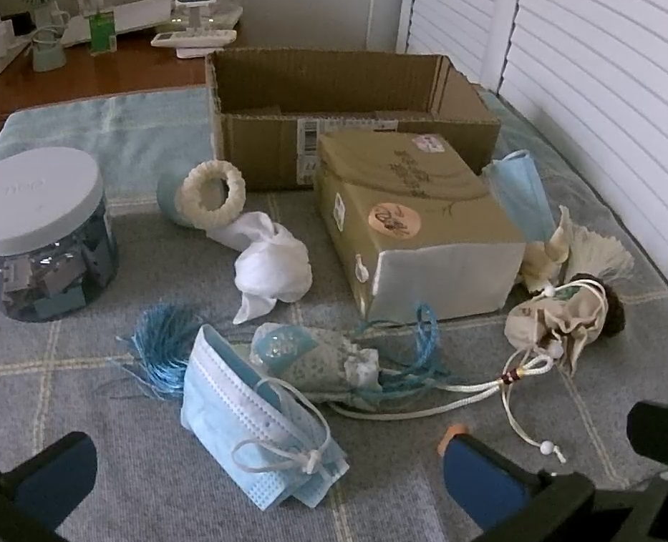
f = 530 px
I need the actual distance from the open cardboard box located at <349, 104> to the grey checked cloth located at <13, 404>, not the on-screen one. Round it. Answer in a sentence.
The straight-line distance between the open cardboard box located at <349, 104> and the grey checked cloth located at <13, 404> is 39 centimetres.
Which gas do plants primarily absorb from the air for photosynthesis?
Plants primarily absorb carbon dioxide for photosynthesis.
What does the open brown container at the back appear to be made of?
Corrugated cardboard
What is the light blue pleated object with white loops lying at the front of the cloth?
It is a disposable face mask.
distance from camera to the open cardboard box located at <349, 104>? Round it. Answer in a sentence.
The distance from the camera to the open cardboard box located at <349, 104> is 50 centimetres.
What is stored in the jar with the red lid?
The lid of the jar is white rather than red, and the jar holds small grey and bluish pieces.
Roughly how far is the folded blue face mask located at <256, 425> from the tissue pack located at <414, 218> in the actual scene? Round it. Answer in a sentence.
Going straight from the folded blue face mask located at <256, 425> to the tissue pack located at <414, 218> covers 14 centimetres.
